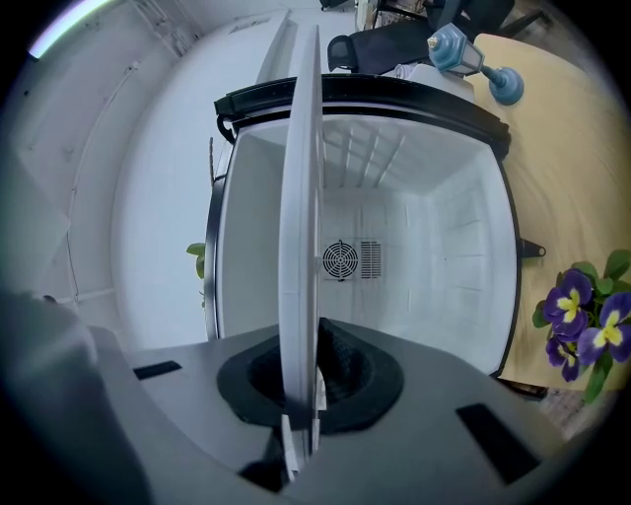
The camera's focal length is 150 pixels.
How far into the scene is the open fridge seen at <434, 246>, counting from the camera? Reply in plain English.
In this image, the depth of the open fridge seen at <434, 246> is roughly 341 millimetres.
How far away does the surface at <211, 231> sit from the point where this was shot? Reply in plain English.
The estimated depth of the surface at <211, 231> from the camera is 154 millimetres.
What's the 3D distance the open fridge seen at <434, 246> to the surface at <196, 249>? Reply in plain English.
Straight-line distance, the open fridge seen at <434, 246> to the surface at <196, 249>: 522 millimetres.
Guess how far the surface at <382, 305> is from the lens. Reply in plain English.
The camera depth at the surface at <382, 305> is 346 millimetres.
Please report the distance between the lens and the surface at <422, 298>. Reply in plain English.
Seen from the camera, the surface at <422, 298> lies at a depth of 338 millimetres.
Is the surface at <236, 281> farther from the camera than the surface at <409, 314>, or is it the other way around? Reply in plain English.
Seen from the camera, of the surface at <236, 281> and the surface at <409, 314> the further one is the surface at <409, 314>.
